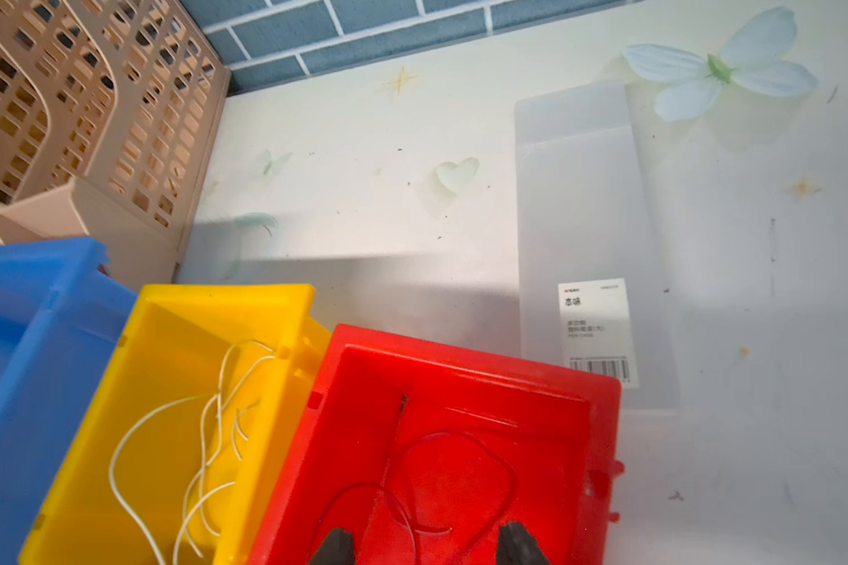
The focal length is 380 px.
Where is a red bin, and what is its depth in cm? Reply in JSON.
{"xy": [446, 443], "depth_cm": 21.7}
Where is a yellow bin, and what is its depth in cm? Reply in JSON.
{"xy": [88, 558], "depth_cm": 19.9}
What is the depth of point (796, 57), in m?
0.254
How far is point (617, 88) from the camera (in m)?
0.283
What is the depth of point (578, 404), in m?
0.142
